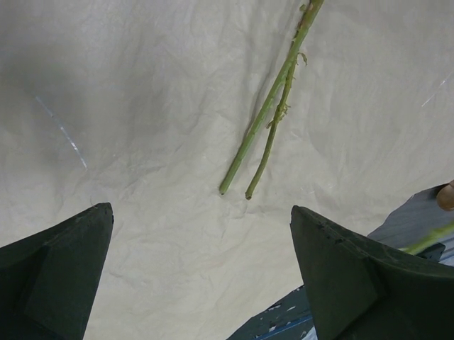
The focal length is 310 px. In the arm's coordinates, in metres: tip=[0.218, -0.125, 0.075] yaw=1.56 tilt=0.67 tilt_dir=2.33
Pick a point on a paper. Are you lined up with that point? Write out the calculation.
Paper: pixel (131, 79)
Spot straight below the gripper: (150, 162)
Offset right in the image ≈ -0.009 m
Offset up in the image ≈ 0.054 m
Image right, in the arm's axes = (cos(yaw), sin(yaw)) = (cos(1.56), sin(1.56)) = (0.011, 1.000)
Image up, in the arm's axes = (-sin(yaw), cos(yaw)) = (-1.000, 0.011)
Move = offset right × image right + offset up × image up = -0.009 × (0.011, 1.000) + 0.054 × (-1.000, 0.011) = (-0.054, -0.008) m
New position = tip + move = (0.218, -0.125) + (-0.054, -0.008) = (0.164, -0.133) m
Distance to move = √((-0.054)² + (-0.008)²) = 0.055 m
Lined up (within 0.02 m)? 0.055 ≥ 0.02, so no
